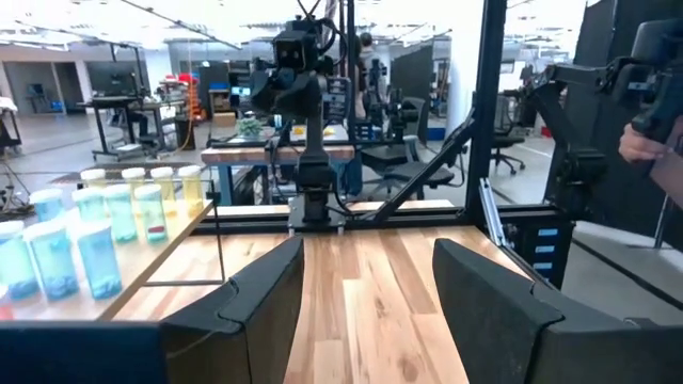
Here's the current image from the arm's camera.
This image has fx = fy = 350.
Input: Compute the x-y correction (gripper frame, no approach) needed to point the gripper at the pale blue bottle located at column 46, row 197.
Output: To center the pale blue bottle located at column 46, row 197 on the tool axis, the gripper moves 32.4 centimetres left and 7.1 centimetres down.
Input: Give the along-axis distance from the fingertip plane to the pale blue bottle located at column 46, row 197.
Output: Along the tool axis, the pale blue bottle located at column 46, row 197 sits beyond the tool tip by 24.0 centimetres.
